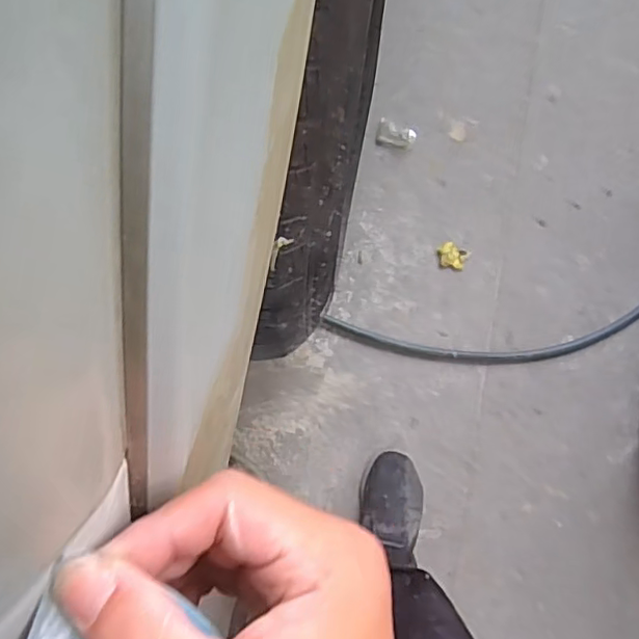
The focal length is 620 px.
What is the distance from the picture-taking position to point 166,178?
122 mm

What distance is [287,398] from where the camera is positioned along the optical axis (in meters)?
1.02

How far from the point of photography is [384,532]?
0.97 meters

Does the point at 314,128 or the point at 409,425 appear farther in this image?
the point at 409,425

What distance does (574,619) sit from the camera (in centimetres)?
106.5

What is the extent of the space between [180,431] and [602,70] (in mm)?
1043

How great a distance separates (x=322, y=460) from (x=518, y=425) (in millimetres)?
330

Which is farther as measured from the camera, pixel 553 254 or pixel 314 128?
pixel 553 254

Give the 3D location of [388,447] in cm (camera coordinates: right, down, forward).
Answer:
(11.3, 21.1, 103.2)

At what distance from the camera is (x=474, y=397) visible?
1028 mm

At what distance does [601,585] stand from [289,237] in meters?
0.96

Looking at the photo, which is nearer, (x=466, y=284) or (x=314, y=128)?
(x=314, y=128)

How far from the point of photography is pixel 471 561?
3.427 feet

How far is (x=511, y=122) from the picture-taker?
1.01m

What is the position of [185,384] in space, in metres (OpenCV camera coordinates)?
(-0.035, 0.017, 0.163)

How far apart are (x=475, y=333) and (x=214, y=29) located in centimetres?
95.4

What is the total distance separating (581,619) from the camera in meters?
1.07

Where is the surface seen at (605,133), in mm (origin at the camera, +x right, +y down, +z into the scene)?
(456, -297, 1007)

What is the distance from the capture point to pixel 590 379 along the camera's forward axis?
1.03 meters

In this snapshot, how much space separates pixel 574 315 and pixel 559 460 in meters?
0.24

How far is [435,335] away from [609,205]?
346mm
